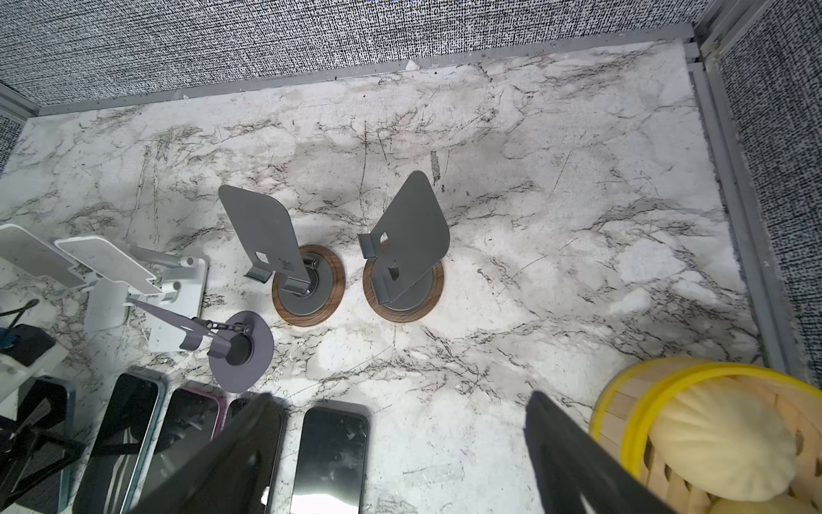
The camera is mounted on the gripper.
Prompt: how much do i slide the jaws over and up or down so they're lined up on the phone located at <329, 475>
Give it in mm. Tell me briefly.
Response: Go 72 mm to the left and 230 mm down.

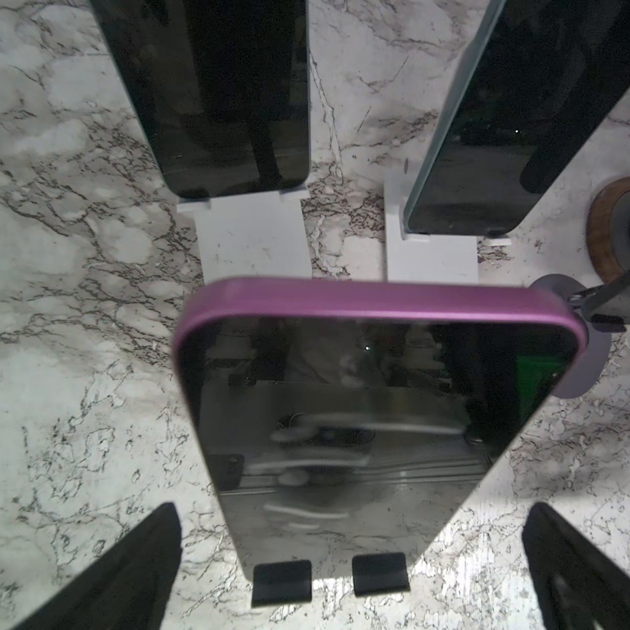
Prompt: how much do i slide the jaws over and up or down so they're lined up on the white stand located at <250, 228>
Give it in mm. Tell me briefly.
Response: Go 60 mm to the left and 38 mm up.

